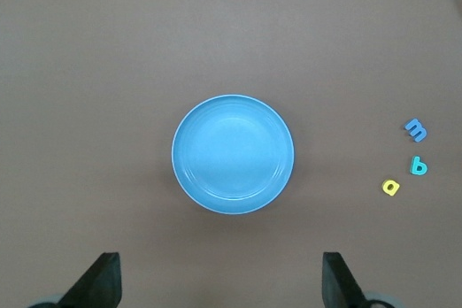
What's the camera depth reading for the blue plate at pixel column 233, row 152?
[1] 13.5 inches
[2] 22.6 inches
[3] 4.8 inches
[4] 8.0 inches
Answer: [2] 22.6 inches
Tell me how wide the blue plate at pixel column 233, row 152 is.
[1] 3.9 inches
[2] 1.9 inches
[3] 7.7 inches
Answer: [3] 7.7 inches
